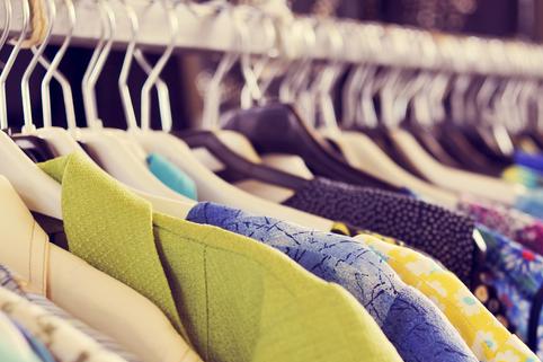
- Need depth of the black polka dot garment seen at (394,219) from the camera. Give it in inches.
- 42.7 in
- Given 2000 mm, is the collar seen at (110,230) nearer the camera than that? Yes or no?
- Yes
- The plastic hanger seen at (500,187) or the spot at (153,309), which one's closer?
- The spot at (153,309)
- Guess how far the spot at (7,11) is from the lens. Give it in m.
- 1.012 m
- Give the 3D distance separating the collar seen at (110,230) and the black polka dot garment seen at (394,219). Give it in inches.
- 10.1 in
